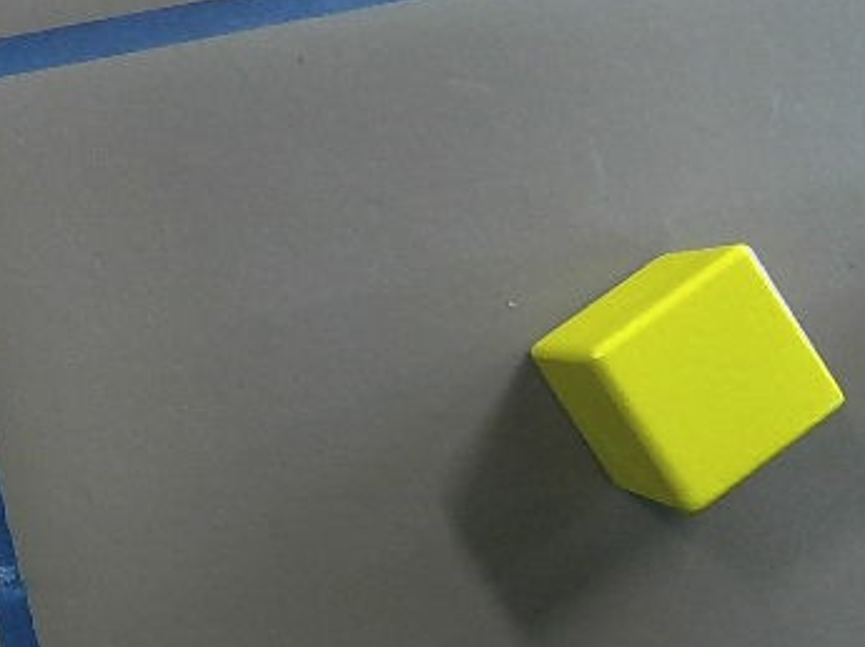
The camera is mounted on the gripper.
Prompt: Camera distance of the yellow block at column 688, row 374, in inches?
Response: Approximately 11.2 inches.

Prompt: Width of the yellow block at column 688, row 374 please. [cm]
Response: Approximately 6.2 centimetres.

